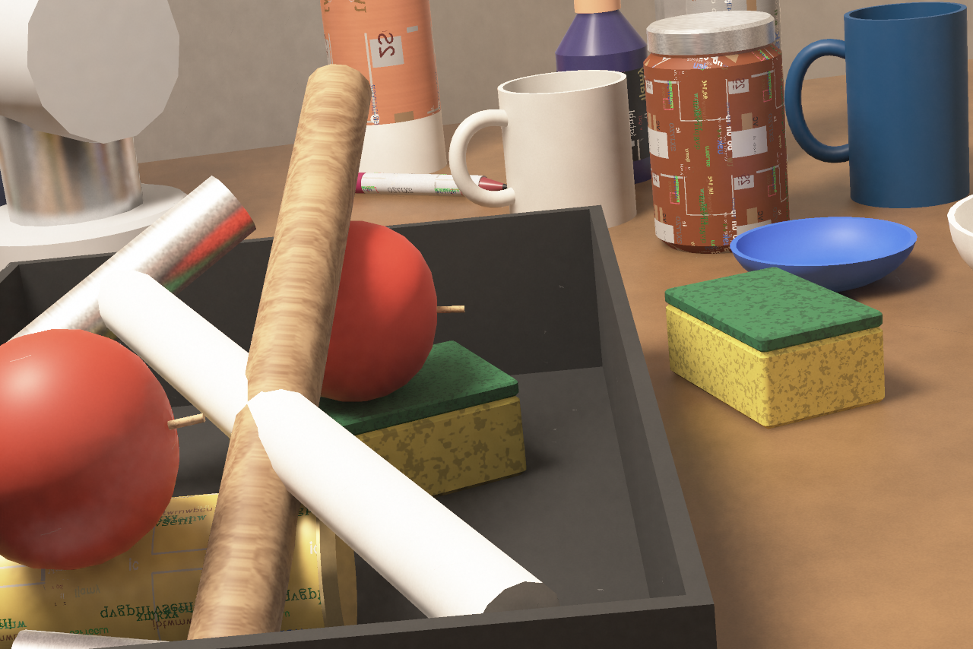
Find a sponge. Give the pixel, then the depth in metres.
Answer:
(776,346), 0.654 metres

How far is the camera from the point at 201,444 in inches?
27.72

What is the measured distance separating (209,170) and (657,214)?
0.467 metres

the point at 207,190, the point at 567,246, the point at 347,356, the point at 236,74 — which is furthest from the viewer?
the point at 236,74

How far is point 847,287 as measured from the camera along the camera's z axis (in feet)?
2.672

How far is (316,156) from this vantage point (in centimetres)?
59.0

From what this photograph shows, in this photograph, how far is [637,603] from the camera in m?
0.372

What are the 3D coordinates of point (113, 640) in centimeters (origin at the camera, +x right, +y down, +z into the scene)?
(-9.9, 8.4, 44.9)

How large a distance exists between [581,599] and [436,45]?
13.139 ft

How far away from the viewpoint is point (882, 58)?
3.108ft

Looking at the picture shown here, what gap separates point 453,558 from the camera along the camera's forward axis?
41.4cm

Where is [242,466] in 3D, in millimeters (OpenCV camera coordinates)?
(-71, 42, 492)

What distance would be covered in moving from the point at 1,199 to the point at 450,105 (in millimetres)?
3381

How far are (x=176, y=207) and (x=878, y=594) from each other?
292 mm

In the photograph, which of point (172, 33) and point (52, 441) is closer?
point (52, 441)

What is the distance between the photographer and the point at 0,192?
1.137 m

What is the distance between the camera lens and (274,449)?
1.609ft

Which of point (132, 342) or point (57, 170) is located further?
point (57, 170)
